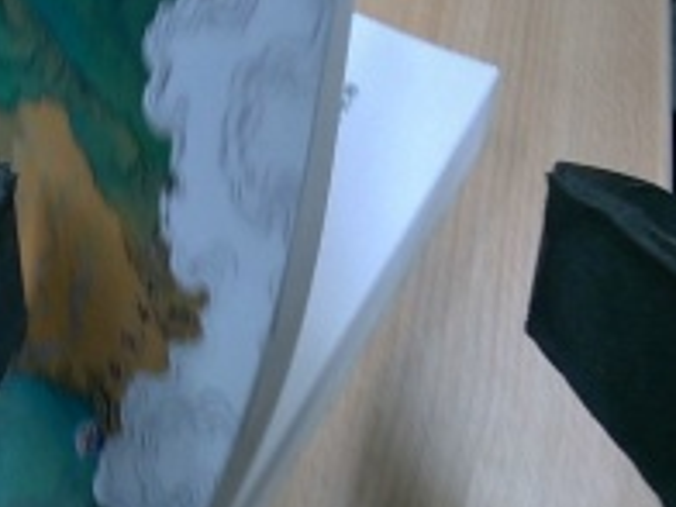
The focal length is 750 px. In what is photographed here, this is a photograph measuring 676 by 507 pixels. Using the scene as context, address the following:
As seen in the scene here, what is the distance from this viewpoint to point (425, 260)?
16.0 centimetres

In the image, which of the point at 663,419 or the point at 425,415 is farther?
the point at 425,415

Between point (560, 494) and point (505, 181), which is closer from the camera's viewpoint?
point (560, 494)

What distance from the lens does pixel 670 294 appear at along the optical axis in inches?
3.30

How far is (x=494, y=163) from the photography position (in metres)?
0.173

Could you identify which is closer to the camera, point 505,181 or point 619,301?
point 619,301

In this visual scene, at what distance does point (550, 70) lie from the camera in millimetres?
186

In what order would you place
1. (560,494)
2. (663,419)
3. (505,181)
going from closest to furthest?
(663,419), (560,494), (505,181)

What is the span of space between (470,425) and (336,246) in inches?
1.65

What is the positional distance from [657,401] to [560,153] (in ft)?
0.319

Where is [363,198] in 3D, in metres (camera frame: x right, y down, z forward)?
(0.005, -0.011, 0.156)

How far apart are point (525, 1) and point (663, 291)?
13.3 centimetres

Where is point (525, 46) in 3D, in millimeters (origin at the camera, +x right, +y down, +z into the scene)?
(45, -51, 190)

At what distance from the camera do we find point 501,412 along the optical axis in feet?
0.478

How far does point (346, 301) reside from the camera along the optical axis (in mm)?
147

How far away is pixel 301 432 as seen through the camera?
0.457 ft

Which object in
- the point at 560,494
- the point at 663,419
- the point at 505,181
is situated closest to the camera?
the point at 663,419

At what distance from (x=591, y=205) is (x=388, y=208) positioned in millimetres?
64

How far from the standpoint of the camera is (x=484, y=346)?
0.152 m

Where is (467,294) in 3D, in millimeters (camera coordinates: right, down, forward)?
(25, 8, 157)

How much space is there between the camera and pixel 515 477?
14.0 centimetres
